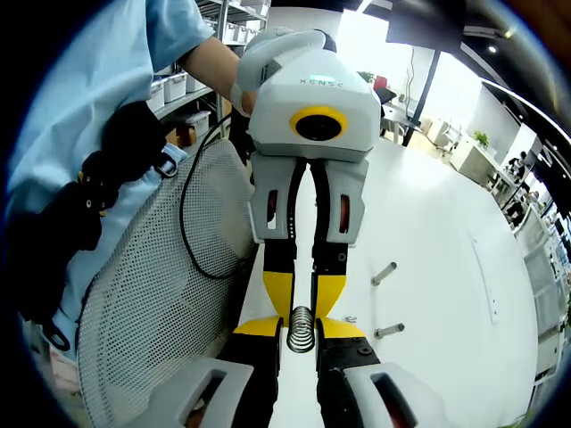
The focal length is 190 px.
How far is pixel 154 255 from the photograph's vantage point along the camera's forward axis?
165 mm

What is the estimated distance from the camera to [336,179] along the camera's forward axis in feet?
0.403

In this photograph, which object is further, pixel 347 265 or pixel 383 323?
pixel 347 265

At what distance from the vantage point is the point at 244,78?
0.261ft

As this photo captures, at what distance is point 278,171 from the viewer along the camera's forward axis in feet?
0.409

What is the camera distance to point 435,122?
2.911 meters

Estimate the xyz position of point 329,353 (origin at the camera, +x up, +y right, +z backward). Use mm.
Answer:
(-54, 15, -68)

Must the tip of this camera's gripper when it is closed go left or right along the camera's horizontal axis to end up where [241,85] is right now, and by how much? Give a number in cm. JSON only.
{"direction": "left", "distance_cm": 3.5}

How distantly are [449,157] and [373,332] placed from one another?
4.523 meters

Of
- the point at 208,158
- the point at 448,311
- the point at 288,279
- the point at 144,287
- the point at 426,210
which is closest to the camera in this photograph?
the point at 288,279

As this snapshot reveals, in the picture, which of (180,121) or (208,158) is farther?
(180,121)

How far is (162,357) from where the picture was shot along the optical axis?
0.473ft

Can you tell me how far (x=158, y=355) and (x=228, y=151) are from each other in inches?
11.51

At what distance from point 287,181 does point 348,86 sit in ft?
0.246

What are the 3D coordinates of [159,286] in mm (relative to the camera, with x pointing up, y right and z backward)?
(-65, -151, -165)

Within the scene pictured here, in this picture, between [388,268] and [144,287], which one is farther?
[388,268]

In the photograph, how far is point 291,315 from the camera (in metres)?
0.127

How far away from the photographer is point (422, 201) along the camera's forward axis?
442 millimetres

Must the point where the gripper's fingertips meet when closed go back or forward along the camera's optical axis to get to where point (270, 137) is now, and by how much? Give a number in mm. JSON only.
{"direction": "back", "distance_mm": 29}

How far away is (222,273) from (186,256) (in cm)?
6.5

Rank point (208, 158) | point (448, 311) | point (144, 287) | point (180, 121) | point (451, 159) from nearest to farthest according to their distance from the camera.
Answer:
point (144, 287) → point (208, 158) → point (448, 311) → point (180, 121) → point (451, 159)

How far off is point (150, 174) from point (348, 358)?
0.730 ft

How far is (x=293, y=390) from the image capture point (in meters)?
0.173

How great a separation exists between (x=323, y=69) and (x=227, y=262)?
262 millimetres

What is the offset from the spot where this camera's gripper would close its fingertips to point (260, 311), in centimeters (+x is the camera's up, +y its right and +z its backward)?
(-5.0, -5.1, -11.0)

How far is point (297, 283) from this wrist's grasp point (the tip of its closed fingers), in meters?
0.143

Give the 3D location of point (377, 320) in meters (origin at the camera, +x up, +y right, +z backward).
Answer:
(-0.138, 0.125, -0.242)
